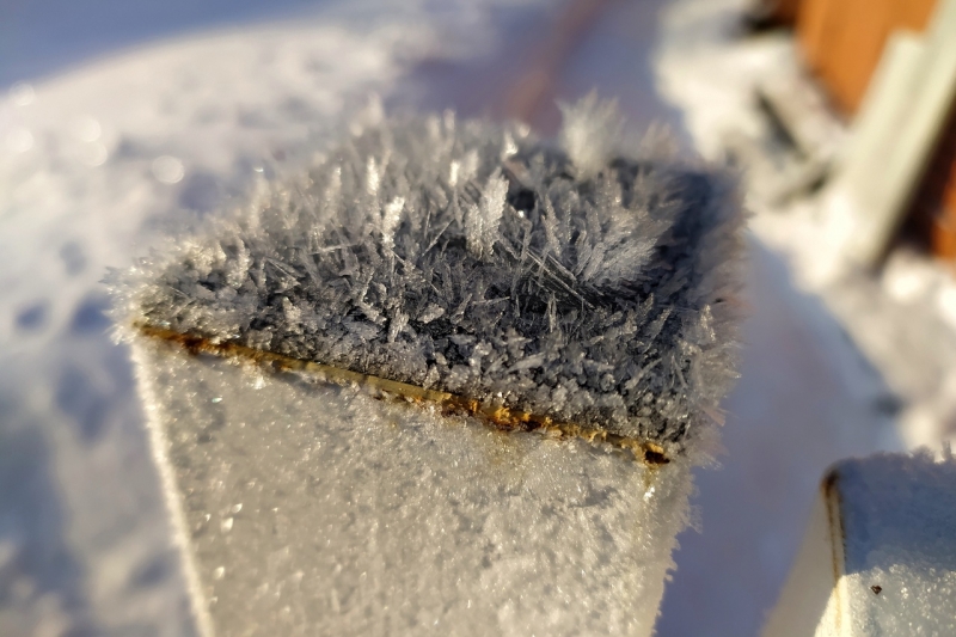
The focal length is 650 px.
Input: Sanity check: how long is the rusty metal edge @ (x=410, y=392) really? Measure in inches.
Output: ~2.8 inches
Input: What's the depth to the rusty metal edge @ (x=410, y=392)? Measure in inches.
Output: ~3.2 inches
